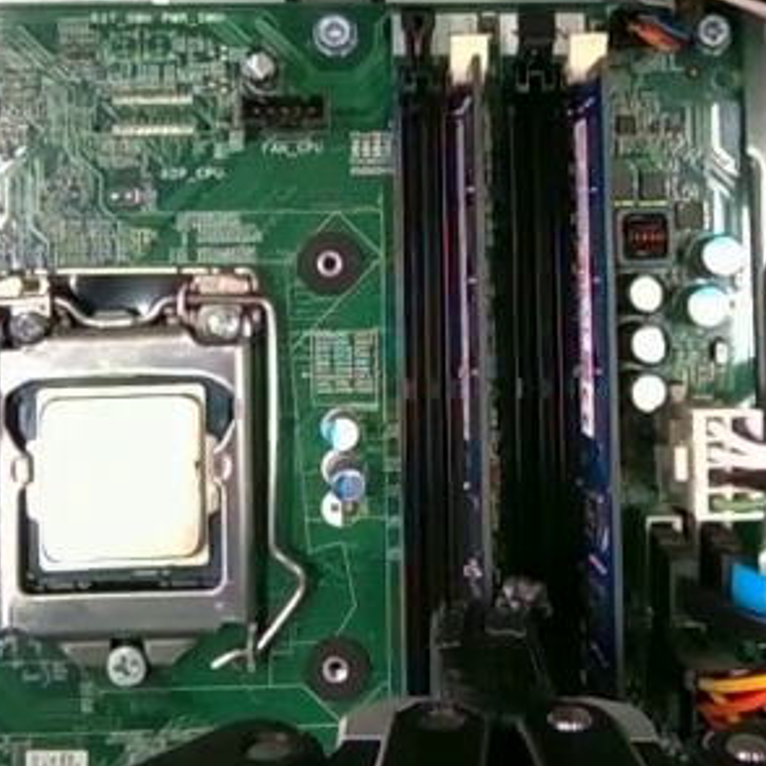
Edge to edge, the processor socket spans 32 mm.
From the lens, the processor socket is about 185 mm away.
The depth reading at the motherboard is 194 mm.
